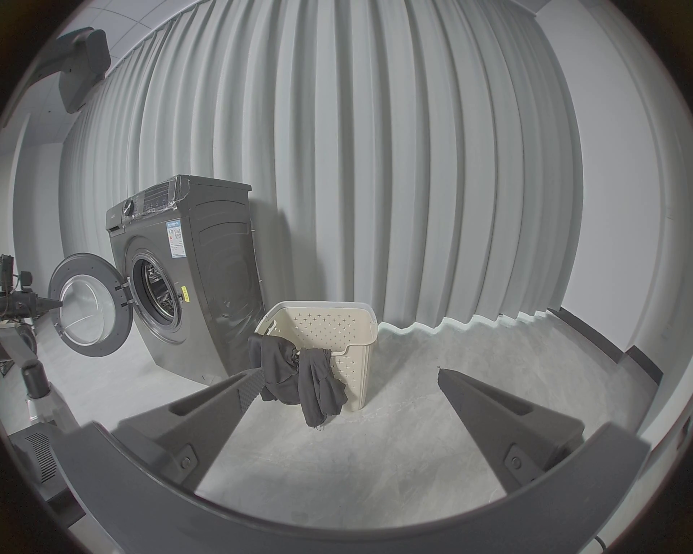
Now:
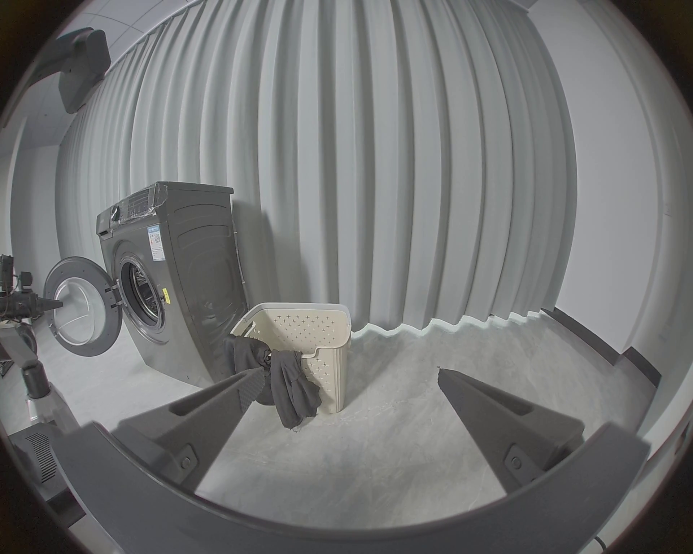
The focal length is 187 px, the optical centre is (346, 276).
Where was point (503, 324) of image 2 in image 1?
[512, 323]
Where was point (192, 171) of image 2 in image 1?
[206, 169]
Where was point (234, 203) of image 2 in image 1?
[251, 200]
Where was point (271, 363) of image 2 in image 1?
[300, 361]
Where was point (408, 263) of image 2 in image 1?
[423, 262]
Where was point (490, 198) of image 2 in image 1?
[501, 200]
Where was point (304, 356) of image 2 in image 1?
[333, 354]
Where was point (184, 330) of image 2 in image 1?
[203, 330]
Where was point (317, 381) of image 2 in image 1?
[343, 379]
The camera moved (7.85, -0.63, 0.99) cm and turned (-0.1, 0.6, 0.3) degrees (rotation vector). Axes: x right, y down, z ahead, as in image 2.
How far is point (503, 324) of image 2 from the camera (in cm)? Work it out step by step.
Same point in image 1: (512, 323)
Lens distortion: too large to triangulate
Depth by eye: about 107.1 cm
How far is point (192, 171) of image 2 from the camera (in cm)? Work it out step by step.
Same point in image 1: (206, 169)
Lens distortion: too large to triangulate
Depth by eye: about 83.7 cm
